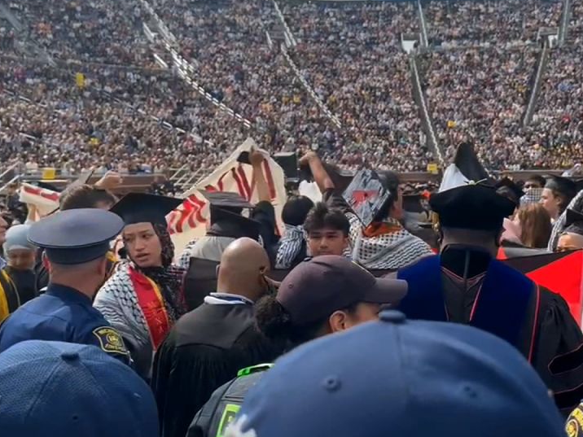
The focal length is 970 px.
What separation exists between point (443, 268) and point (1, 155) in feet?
86.7

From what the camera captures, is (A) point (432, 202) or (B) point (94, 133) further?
(B) point (94, 133)

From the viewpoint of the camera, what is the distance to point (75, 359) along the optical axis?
6.14 feet

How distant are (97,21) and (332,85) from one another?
1124cm

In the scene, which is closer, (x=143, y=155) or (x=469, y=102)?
(x=143, y=155)

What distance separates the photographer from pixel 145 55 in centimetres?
4315

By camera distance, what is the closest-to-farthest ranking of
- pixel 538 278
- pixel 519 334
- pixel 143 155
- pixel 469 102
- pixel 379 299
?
1. pixel 379 299
2. pixel 519 334
3. pixel 538 278
4. pixel 143 155
5. pixel 469 102

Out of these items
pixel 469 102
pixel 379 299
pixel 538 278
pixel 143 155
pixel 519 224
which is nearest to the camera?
pixel 379 299

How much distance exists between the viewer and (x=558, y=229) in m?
5.84

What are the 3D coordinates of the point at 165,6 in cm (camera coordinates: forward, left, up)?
(4825, 612, 1038)

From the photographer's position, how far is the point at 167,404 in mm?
3614

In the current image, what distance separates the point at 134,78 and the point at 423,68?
12719mm

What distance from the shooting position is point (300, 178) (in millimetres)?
9392

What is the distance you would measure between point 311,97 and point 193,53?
6.26m

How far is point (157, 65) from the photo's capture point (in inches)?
1671

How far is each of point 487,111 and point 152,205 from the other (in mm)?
35044

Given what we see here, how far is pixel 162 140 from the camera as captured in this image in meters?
33.9

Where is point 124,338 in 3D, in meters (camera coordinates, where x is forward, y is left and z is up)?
(4.17, 0.70, -0.51)

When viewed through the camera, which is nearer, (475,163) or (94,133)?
(475,163)

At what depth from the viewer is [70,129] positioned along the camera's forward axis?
32.9 m

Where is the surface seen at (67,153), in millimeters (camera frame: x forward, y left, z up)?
(30158, 6785, 1975)

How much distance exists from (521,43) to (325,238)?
132 ft

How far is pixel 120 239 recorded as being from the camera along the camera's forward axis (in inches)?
249
